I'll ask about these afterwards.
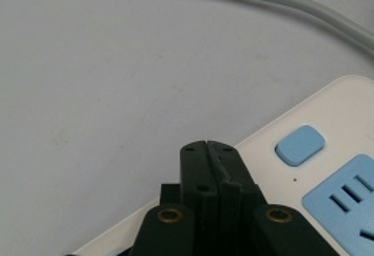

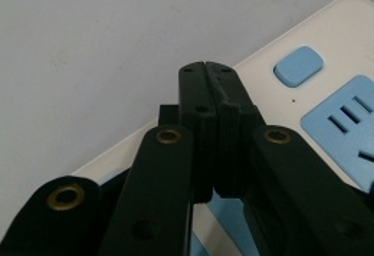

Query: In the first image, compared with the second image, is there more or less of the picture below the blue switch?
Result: less
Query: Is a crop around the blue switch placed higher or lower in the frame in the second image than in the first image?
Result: higher
